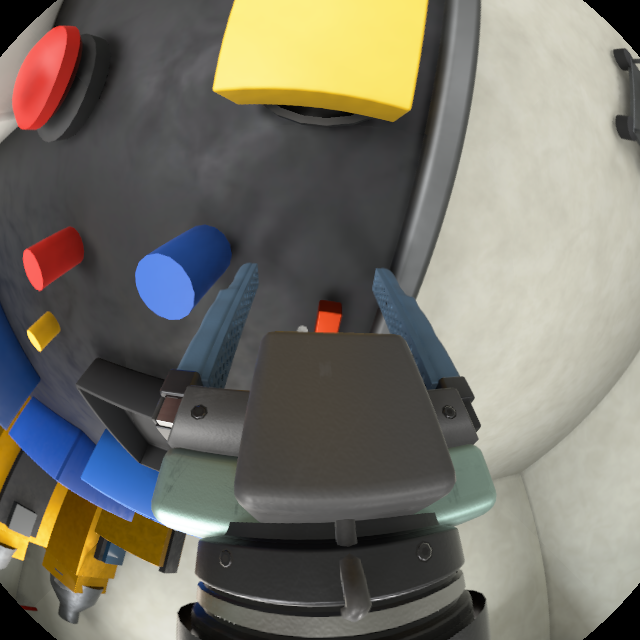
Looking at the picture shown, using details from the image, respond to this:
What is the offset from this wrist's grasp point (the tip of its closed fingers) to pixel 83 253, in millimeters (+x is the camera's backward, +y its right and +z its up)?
(-4, -245, 40)

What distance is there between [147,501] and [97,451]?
0.618 ft

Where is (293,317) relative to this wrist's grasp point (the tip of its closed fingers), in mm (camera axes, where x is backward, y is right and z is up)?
(-37, -19, -28)

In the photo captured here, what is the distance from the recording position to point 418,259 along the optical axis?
0.156 m

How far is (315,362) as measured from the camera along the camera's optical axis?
4.4 centimetres

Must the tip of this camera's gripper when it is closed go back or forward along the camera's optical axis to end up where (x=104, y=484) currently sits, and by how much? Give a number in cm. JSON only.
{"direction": "forward", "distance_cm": 14.6}

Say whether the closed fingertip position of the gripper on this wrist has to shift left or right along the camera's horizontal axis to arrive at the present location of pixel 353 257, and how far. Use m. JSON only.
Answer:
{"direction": "right", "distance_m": 0.026}

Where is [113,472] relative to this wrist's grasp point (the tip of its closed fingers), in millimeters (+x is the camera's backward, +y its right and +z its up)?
(-178, -456, -368)

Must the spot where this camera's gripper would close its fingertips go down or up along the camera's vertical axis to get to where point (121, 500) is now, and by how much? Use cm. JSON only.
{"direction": "down", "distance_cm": 40.6}

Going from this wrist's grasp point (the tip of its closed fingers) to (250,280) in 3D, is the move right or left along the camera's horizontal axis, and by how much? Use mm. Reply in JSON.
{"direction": "left", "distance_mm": 38}

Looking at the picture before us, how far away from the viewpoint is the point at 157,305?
0.428 ft

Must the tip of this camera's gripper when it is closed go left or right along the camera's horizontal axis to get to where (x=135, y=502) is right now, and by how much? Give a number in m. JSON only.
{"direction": "left", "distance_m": 0.377}

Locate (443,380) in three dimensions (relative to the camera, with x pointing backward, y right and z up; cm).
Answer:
(-8.1, 4.5, -2.2)

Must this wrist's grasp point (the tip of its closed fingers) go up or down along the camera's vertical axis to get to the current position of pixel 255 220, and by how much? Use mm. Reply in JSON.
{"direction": "up", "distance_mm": 39}

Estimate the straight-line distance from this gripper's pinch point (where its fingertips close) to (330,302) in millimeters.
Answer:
30

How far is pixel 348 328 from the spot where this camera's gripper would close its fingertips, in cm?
6.1

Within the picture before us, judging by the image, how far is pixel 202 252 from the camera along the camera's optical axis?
5.35 inches

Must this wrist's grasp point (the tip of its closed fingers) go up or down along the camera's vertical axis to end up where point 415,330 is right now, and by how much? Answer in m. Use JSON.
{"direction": "down", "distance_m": 0.035}

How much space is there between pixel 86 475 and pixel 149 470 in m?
0.179

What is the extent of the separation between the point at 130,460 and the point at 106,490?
0.330 ft
